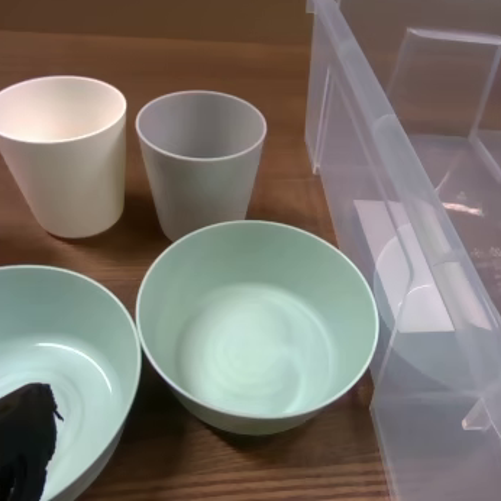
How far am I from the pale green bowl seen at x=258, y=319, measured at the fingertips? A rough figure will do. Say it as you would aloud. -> Seven inches
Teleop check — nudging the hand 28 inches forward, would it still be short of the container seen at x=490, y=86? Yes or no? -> No
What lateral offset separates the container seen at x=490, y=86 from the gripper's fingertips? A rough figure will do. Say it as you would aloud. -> Right seven inches
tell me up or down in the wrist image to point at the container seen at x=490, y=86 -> Up
